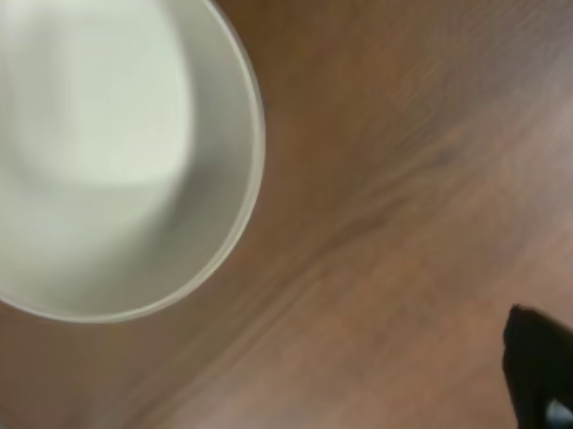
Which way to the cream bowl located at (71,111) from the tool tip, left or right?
left
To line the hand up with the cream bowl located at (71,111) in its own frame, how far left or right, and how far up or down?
left by 9.1 centimeters / down by 4.3 centimeters
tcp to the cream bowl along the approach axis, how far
approximately 22.4 centimeters
